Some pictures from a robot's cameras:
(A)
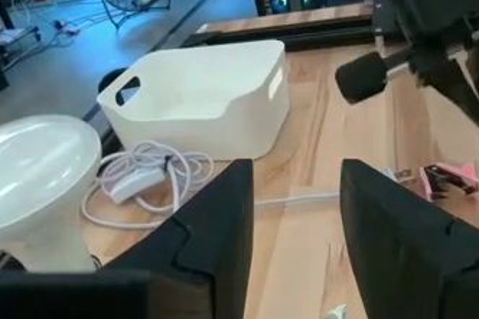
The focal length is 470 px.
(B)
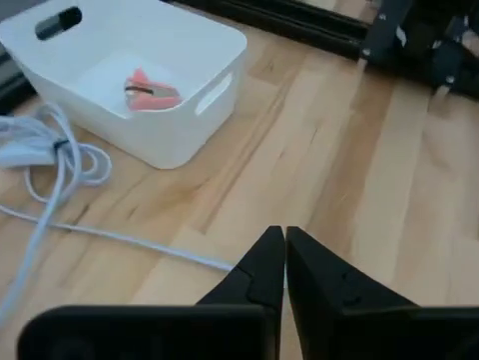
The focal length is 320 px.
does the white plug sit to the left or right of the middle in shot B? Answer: Left
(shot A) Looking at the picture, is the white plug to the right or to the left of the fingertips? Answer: Left
